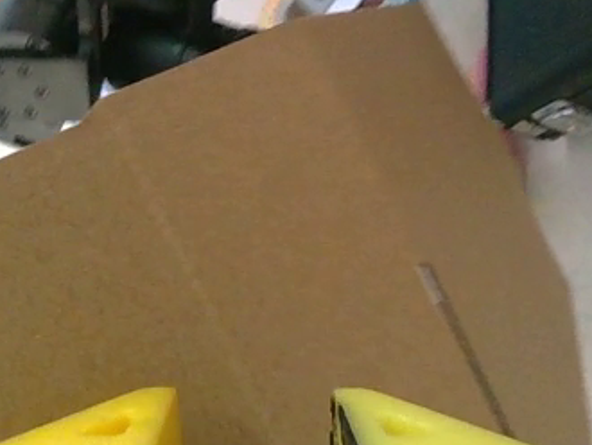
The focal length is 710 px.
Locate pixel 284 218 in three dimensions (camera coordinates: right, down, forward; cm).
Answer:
(-0.2, -0.1, 12.7)

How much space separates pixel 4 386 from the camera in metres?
0.101

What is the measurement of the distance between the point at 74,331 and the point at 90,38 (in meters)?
0.257

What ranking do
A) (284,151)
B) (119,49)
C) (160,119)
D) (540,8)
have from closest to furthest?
(160,119)
(284,151)
(119,49)
(540,8)

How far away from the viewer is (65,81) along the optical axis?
329mm

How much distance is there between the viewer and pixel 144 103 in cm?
11.2

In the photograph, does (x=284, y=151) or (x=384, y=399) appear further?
(x=284, y=151)

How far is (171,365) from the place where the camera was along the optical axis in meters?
0.106

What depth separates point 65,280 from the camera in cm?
10.4

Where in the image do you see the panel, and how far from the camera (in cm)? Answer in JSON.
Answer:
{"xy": [216, 246], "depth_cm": 11.3}

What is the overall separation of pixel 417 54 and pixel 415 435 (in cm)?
18.1

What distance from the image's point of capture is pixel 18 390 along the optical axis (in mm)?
102

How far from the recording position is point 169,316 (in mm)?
107

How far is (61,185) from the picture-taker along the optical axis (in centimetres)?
10.5

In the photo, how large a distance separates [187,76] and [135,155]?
2.1 centimetres

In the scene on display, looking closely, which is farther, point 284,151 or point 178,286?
point 284,151

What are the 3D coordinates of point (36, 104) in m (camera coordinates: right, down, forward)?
(-0.127, -0.057, 0.334)

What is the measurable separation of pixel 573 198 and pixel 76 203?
18.04 inches
